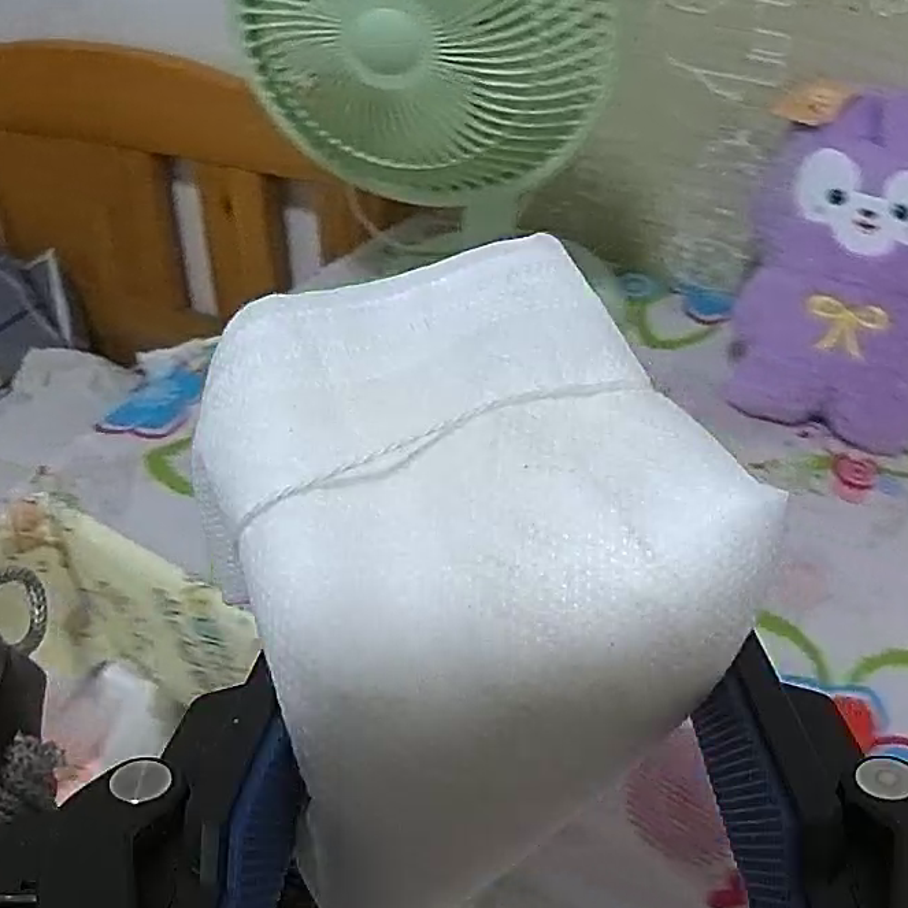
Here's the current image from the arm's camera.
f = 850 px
- If the white towel located at (x=499, y=563) and the purple plush toy were each packed in a box cut exactly to size, which box would the purple plush toy go into, the bigger box or the smaller box?
- the bigger box
- Which would leave less of the scene visible when the robot holds it up to its camera, the white towel located at (x=499, y=563) or the purple plush toy?
- the purple plush toy
- Viewed in portrait after a clockwise quarter-turn, does the purple plush toy lie toward the top or bottom?
- bottom
- If a marble started at the purple plush toy and rolled straight toward the right edge of the photo, would it cross the photo's centre line?
- no
